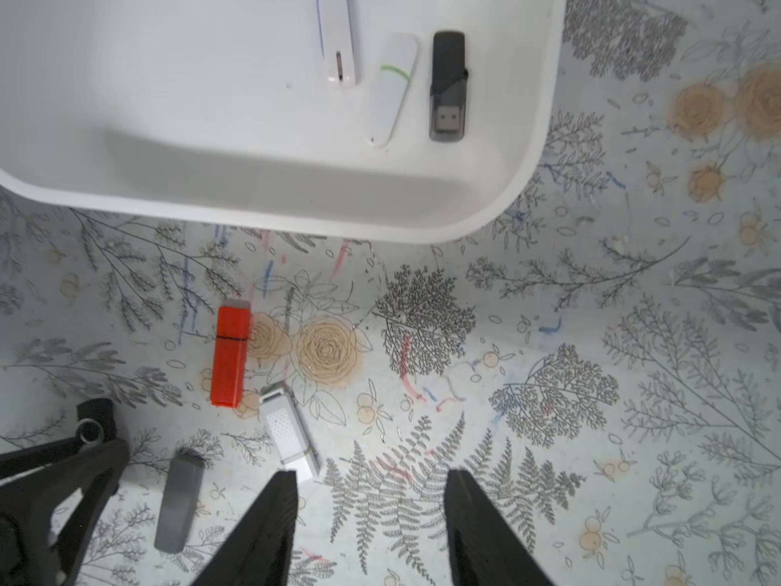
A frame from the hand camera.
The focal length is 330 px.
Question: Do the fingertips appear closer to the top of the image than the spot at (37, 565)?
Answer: Yes.

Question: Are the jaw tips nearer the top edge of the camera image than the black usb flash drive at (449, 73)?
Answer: No.

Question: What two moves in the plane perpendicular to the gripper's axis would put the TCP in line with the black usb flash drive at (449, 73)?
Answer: The in-plane displacement from the gripper axis to the black usb flash drive at (449, 73) amounts to 4.2 cm right and 10.9 cm up.

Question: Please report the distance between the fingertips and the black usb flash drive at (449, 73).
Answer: The separation between the fingertips and the black usb flash drive at (449, 73) measures 19.4 cm.

